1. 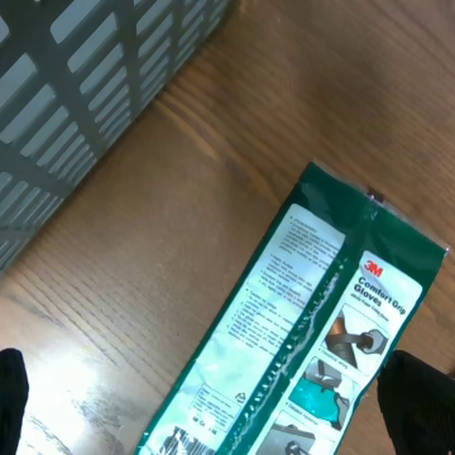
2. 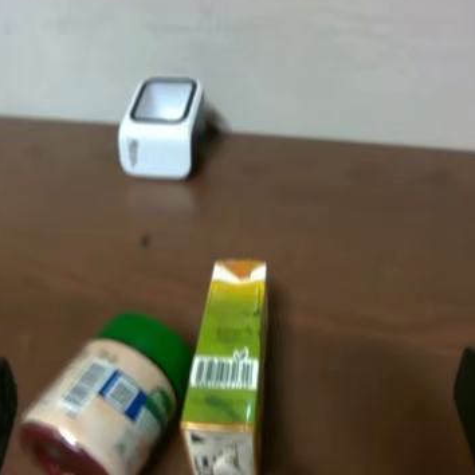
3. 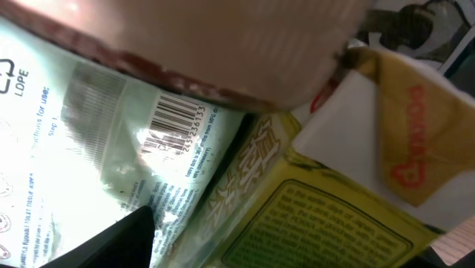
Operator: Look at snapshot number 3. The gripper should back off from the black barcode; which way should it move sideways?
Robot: right
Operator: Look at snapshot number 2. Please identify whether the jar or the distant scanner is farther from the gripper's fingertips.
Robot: distant scanner
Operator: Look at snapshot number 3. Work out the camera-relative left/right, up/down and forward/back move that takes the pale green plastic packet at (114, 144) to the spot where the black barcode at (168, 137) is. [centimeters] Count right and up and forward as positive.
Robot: (1.7, 0.2, -0.1)
